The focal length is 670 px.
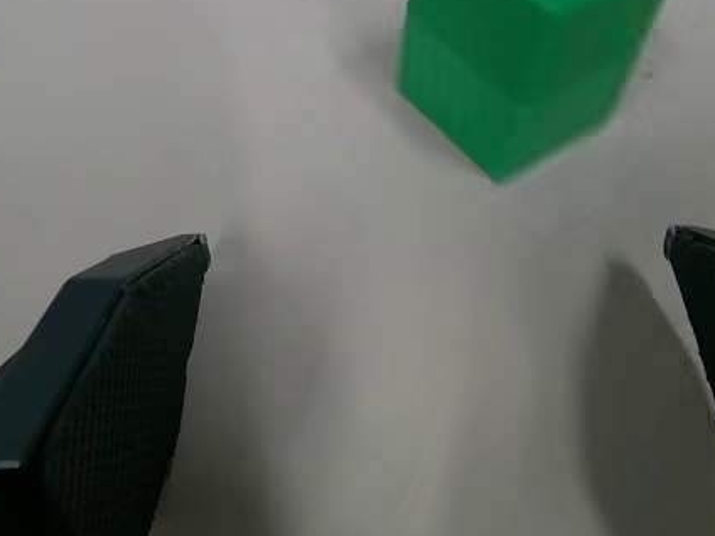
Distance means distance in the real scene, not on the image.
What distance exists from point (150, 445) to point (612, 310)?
7.1cm

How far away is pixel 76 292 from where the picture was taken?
0.073 m

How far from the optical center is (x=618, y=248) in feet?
0.367

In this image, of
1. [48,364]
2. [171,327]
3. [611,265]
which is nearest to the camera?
[48,364]

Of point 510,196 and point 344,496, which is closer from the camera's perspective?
point 344,496

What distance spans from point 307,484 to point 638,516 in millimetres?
43

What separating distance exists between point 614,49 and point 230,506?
0.092m

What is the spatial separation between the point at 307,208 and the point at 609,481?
63 mm

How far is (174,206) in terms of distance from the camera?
0.115m

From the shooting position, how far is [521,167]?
0.121 m

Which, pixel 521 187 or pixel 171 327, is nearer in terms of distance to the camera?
pixel 171 327

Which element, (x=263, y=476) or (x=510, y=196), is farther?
(x=510, y=196)

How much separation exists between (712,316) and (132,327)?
0.236 ft

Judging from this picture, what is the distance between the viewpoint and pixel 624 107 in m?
0.134

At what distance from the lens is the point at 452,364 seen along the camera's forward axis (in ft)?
0.322

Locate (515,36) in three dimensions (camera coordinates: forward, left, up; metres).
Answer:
(0.099, -0.024, 0.036)

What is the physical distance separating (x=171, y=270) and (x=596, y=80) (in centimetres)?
7.7

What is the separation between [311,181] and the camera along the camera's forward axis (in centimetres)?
12.0

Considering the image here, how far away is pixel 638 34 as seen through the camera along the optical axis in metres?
0.109

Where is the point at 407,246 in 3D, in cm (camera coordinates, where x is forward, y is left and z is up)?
(11.1, -0.8, 0.4)

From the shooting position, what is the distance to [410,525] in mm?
85

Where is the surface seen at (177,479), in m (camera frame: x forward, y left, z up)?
(0.088, 0.023, -0.027)

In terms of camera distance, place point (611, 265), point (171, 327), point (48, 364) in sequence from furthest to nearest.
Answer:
point (611, 265)
point (171, 327)
point (48, 364)
